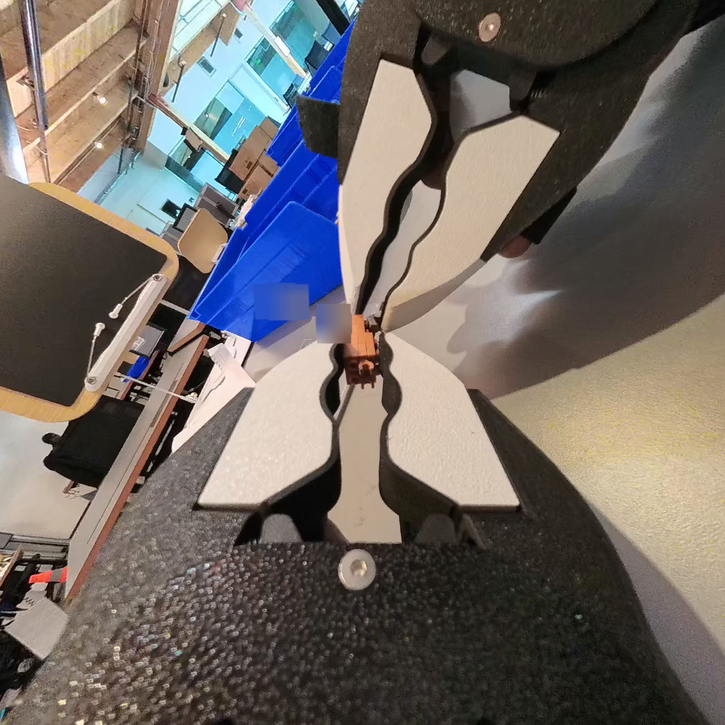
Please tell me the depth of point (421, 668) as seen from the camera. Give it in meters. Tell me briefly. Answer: That's 0.040 m.
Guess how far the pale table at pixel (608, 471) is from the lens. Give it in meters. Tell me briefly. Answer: I'd estimate 0.115 m.
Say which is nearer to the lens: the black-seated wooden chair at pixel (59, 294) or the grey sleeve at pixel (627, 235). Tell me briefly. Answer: The grey sleeve is the nearer one.
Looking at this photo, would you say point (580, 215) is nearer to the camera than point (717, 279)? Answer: no
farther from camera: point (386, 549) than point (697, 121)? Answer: no
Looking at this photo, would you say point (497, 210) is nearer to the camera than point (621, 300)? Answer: yes
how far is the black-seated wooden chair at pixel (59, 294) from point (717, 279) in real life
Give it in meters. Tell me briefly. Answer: They're about 0.704 m apart.
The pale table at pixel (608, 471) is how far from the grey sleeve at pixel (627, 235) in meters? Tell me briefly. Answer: It's about 0.116 m.
